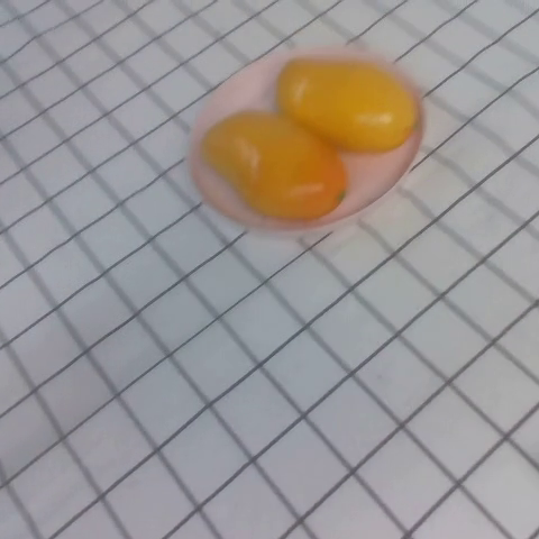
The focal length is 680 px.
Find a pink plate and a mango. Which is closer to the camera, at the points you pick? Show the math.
Pink plate: pixel (375, 173), depth ≈ 51.4 cm
Mango: pixel (288, 174), depth ≈ 45.5 cm
Comparison: 45.5 < 51.4
Closer: mango
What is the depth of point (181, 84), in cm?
59.8
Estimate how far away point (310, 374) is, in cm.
44.5
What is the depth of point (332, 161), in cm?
47.2
